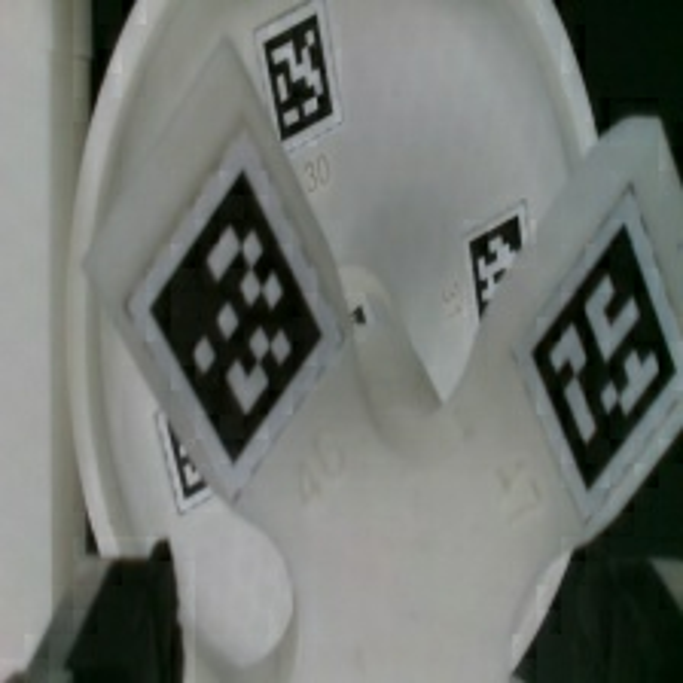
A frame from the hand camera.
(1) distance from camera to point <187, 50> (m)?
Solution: 0.174 m.
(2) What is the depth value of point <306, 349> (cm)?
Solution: 8.0 cm.
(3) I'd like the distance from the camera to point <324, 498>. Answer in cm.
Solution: 8.3 cm.
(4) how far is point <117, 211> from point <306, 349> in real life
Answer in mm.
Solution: 31 mm.
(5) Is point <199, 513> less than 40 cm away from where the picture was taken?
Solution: Yes.
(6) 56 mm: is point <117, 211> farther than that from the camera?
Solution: Yes.
